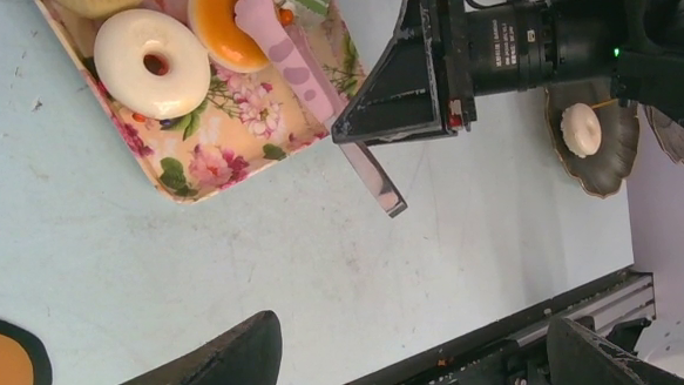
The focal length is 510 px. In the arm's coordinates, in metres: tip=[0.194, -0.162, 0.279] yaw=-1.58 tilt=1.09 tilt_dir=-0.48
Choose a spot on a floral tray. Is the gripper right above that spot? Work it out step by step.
Floral tray: pixel (201, 150)
Where the gripper would land: (161, 299)
Error right in the picture ≈ 0.026 m
Error up in the picture ≈ 0.110 m
Picture right, in the arm's axes = (cos(yaw), sin(yaw)) = (cos(-1.58), sin(-1.58)) = (-0.009, -1.000)
Picture up, in the arm's axes = (-sin(yaw), cos(yaw)) = (1.000, -0.009)
Move = error right × picture right + error up × picture up = 0.026 × (-0.009, -1.000) + 0.110 × (1.000, -0.009) = (0.110, -0.027) m
New position = tip + move = (0.194, -0.162) + (0.110, -0.027) = (0.304, -0.189) m
Length of the move = √(0.110² + (-0.027)²) = 0.113 m
Lined up (within 0.02 m)? 0.113 ≥ 0.02, so no
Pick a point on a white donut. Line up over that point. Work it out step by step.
White donut: pixel (139, 33)
Where the gripper would land: (161, 299)
Error right in the picture ≈ -0.025 m
Error up in the picture ≈ 0.170 m
Picture right, in the arm's axes = (cos(yaw), sin(yaw)) = (cos(-1.58), sin(-1.58)) = (-0.009, -1.000)
Picture up, in the arm's axes = (-sin(yaw), cos(yaw)) = (1.000, -0.009)
Move = error right × picture right + error up × picture up = -0.025 × (-0.009, -1.000) + 0.170 × (1.000, -0.009) = (0.170, 0.023) m
New position = tip + move = (0.194, -0.162) + (0.170, 0.023) = (0.364, -0.139) m
Length of the move = √(0.170² + 0.023²) = 0.172 m
Already lined up (within 0.02 m)? 0.172 ≥ 0.02, so no
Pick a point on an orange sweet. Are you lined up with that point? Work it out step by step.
Orange sweet: pixel (236, 53)
Where the gripper would land: (161, 299)
Error right in the picture ≈ 0.037 m
Error up in the picture ≈ 0.174 m
Picture right, in the arm's axes = (cos(yaw), sin(yaw)) = (cos(-1.58), sin(-1.58)) = (-0.009, -1.000)
Picture up, in the arm's axes = (-sin(yaw), cos(yaw)) = (1.000, -0.009)
Move = error right × picture right + error up × picture up = 0.037 × (-0.009, -1.000) + 0.174 × (1.000, -0.009) = (0.174, -0.039) m
New position = tip + move = (0.194, -0.162) + (0.174, -0.039) = (0.368, -0.201) m
Length of the move = √(0.174² + (-0.039)²) = 0.178 m
Lined up (within 0.02 m)? 0.178 ≥ 0.02, so no
